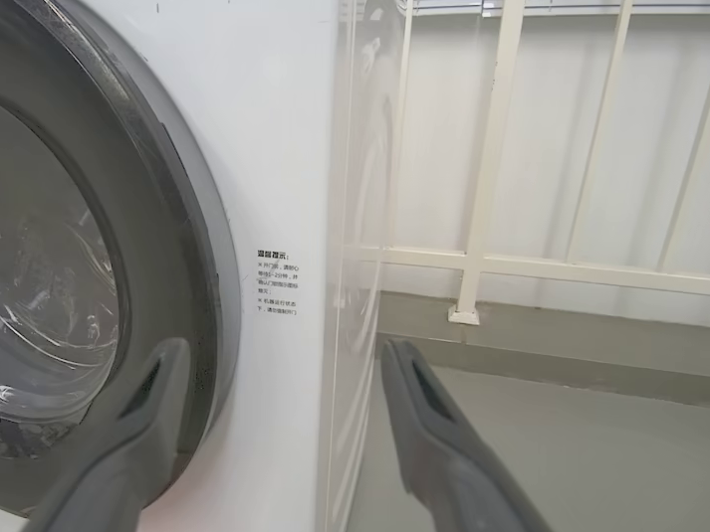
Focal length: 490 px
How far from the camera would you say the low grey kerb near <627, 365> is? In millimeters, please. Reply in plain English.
Close to 1123 mm.
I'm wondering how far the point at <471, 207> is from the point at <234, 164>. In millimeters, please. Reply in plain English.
Straight line: 944 mm.
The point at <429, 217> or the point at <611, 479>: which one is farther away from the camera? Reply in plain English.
The point at <429, 217> is more distant.
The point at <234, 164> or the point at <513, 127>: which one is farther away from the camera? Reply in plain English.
The point at <513, 127> is more distant.
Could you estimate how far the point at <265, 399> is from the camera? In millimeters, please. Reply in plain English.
Around 358 mm.
